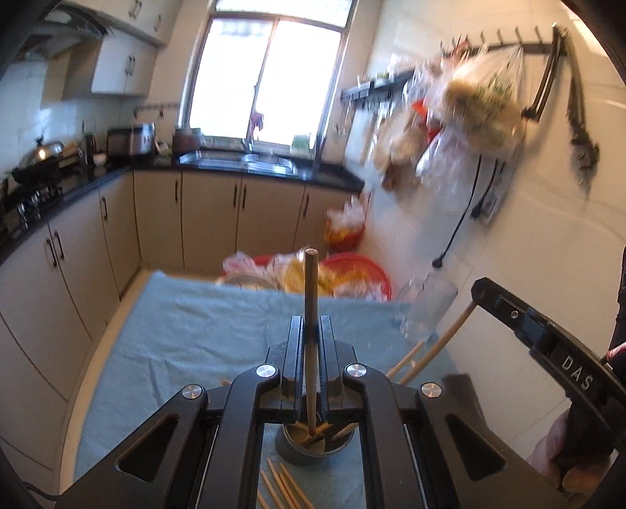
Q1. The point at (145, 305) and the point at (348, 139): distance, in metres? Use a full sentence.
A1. The direct distance between the point at (145, 305) and the point at (348, 139) works out to 1.69 m.

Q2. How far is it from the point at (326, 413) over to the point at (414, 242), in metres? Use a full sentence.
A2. The direct distance between the point at (326, 413) and the point at (414, 242) works out to 0.89 m.

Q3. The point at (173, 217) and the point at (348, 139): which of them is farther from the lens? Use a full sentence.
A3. Between the point at (173, 217) and the point at (348, 139), the greater distance from the camera belongs to the point at (348, 139).

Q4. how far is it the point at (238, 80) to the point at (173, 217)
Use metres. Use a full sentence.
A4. A straight line from the point at (238, 80) to the point at (173, 217) would be 1.19 m long.

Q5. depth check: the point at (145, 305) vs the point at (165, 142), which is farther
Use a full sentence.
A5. Ranking the point at (145, 305) and the point at (165, 142) by depth, the farther comes out as the point at (165, 142).

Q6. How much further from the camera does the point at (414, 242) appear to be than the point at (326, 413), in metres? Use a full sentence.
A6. The camera's distance to the point at (414, 242) is greater than its distance to the point at (326, 413) by 0.79 m.

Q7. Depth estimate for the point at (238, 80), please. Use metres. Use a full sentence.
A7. The camera sees the point at (238, 80) at a depth of 1.44 m.

